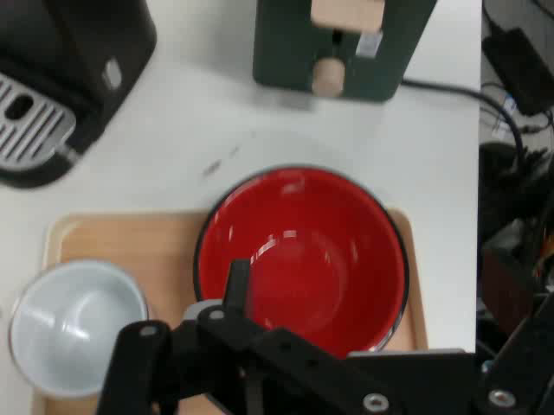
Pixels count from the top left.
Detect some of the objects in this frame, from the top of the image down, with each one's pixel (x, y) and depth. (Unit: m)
1. black coffee machine: [67, 67]; 0.411 m
2. black power adapter: [520, 68]; 1.152 m
3. wooden tray: [157, 250]; 0.440 m
4. red bowl: [329, 264]; 0.433 m
5. white cup: [65, 326]; 0.394 m

